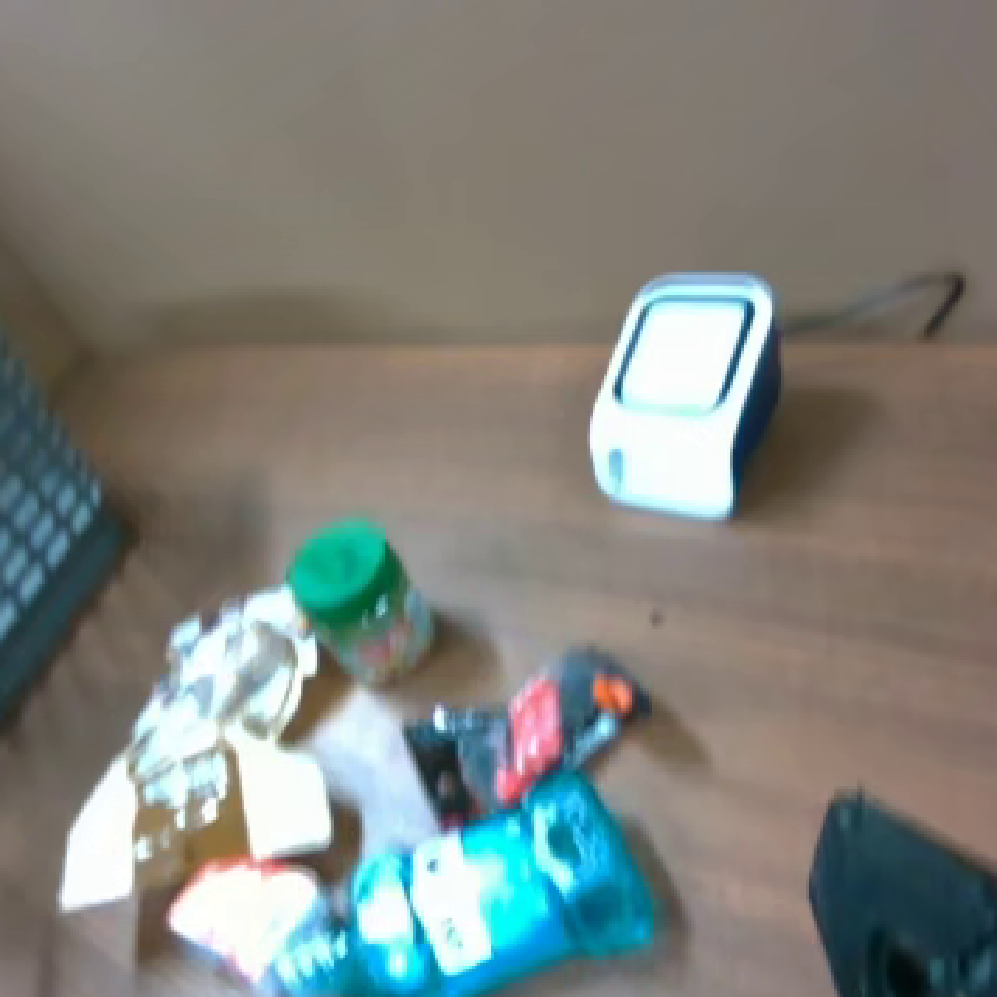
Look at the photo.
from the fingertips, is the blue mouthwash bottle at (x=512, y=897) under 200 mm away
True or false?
false
